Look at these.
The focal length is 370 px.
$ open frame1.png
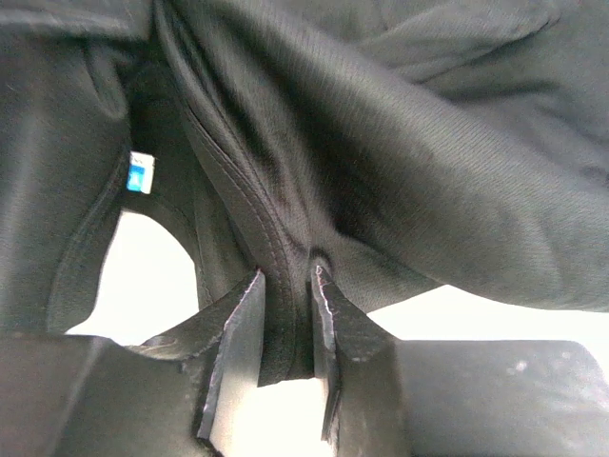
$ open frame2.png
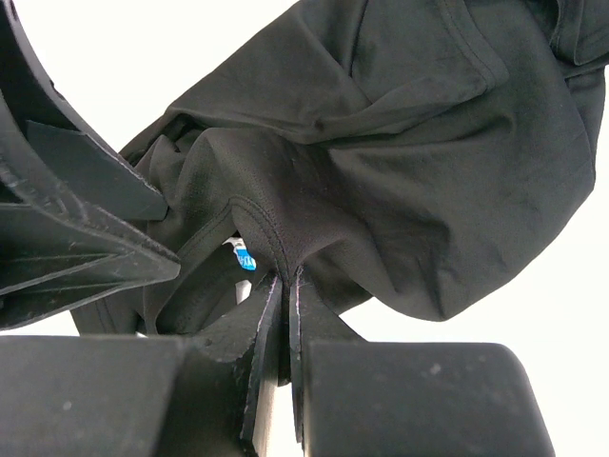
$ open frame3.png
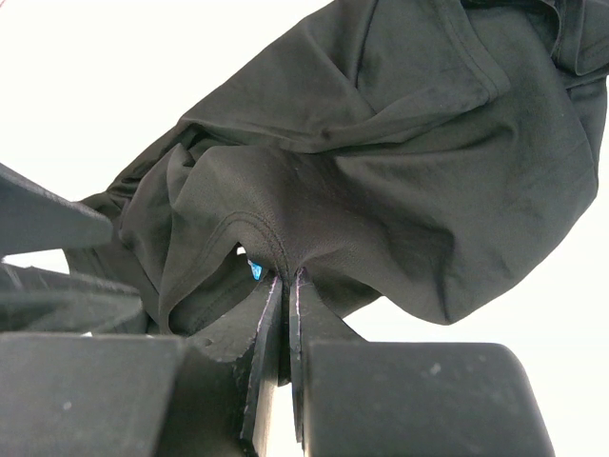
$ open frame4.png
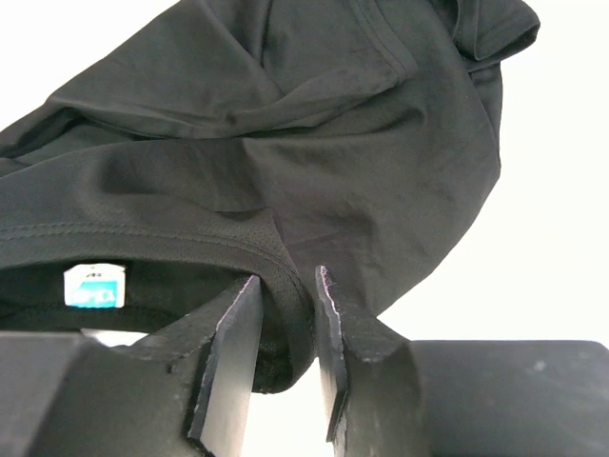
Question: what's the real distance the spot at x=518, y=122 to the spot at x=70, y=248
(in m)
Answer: Around 0.31 metres, point to point.

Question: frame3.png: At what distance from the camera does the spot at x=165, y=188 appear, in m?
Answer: 0.25 metres, roughly.

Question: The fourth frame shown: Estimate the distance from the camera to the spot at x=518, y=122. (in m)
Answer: Its depth is about 0.29 metres.

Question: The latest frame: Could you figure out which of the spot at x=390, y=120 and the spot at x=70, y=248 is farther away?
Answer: Probably the spot at x=390, y=120.

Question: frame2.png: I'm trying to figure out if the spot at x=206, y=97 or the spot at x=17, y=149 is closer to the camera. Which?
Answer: Closer: the spot at x=17, y=149

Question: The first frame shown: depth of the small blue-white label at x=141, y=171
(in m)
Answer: Roughly 0.17 metres from the viewpoint.

